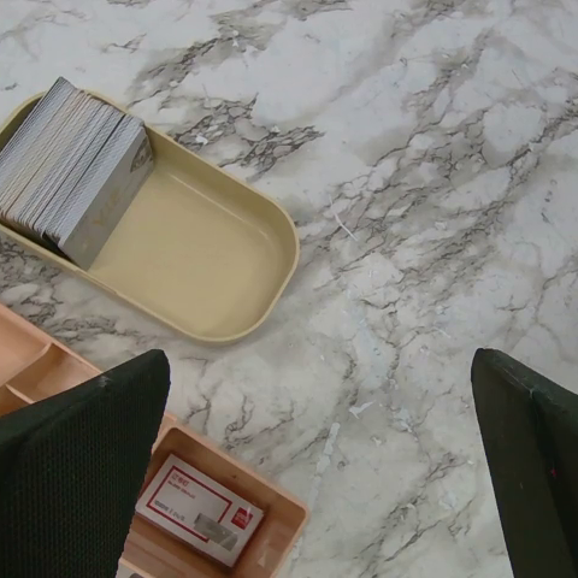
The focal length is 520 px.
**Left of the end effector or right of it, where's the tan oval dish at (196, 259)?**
Left

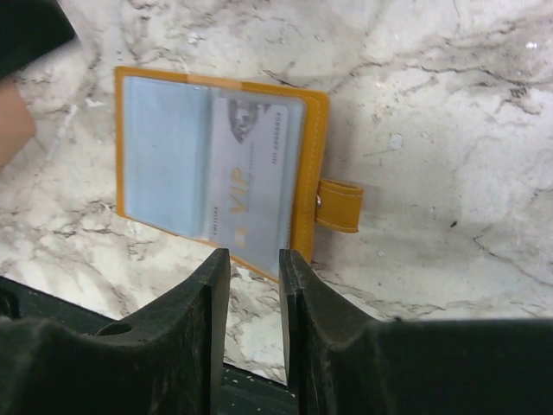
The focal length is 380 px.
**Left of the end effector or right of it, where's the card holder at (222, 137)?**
Left

